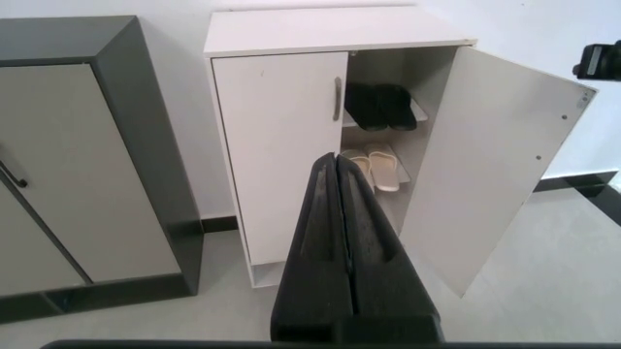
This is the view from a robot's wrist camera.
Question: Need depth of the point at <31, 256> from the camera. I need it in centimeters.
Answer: 79.1 centimeters.

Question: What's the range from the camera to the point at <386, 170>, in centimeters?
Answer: 91.3 centimeters.

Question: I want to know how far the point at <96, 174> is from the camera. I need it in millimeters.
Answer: 663 millimeters.

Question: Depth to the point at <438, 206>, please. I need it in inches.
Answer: 31.2 inches.

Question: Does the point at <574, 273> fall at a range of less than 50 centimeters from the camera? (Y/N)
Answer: N.

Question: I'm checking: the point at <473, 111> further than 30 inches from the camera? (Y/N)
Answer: N.

